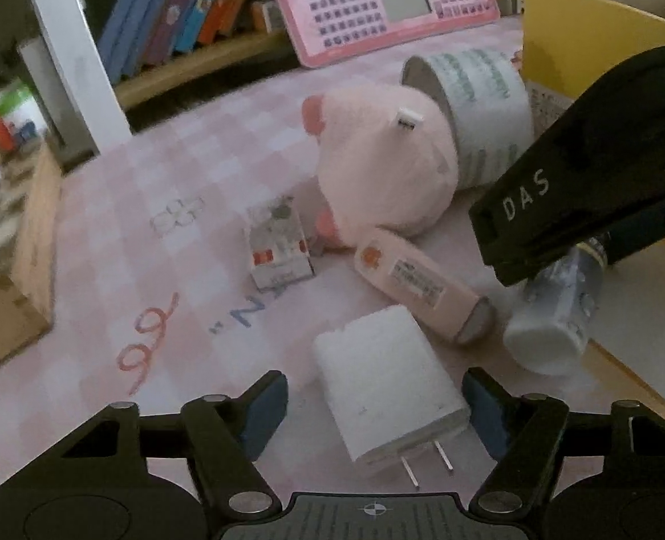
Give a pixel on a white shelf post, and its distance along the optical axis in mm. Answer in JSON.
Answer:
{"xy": [61, 13], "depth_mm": 290}

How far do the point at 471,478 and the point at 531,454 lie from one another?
0.269 feet

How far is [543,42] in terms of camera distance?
0.213 metres

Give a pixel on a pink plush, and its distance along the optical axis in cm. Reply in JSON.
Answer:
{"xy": [384, 162], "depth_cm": 18.0}

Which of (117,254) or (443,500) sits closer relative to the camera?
(443,500)

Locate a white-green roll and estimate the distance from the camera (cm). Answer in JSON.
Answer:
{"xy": [481, 115], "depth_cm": 18.9}

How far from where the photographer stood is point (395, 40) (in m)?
0.458

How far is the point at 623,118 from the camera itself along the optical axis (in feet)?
0.192

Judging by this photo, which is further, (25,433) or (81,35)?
(81,35)

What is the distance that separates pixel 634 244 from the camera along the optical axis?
0.512 ft

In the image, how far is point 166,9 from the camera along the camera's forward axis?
1.349ft

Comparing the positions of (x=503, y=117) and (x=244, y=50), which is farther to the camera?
(x=244, y=50)

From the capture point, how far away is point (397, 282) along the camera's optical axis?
188 millimetres

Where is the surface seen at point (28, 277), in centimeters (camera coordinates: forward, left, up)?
(22.1, 19.5, -0.4)

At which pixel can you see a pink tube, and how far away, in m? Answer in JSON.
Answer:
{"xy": [421, 283], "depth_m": 0.179}

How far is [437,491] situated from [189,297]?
0.160 meters

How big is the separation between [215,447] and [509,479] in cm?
5.5

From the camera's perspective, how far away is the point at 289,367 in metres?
0.185

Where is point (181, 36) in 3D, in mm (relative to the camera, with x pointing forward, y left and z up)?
(441, 191, 282)

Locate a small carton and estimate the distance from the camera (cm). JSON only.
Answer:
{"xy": [276, 244], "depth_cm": 22.0}

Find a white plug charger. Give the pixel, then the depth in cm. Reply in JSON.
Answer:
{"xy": [389, 388], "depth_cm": 14.2}

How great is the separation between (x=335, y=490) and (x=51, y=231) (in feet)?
0.983

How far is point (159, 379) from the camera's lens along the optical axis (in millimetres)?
193
